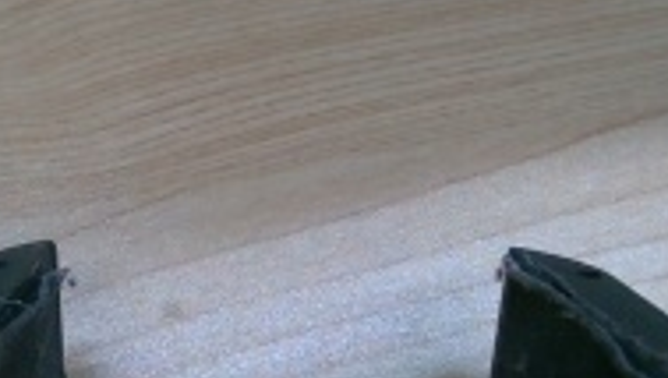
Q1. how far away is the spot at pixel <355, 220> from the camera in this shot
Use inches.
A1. ~4.9 in

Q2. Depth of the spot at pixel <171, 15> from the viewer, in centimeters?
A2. ~14.6 cm

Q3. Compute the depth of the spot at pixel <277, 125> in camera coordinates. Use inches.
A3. ~5.3 in

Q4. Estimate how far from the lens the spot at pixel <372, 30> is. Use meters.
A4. ~0.151 m

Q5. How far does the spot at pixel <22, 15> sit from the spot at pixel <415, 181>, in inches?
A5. ~3.1 in

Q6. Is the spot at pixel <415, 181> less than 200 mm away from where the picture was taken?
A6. Yes

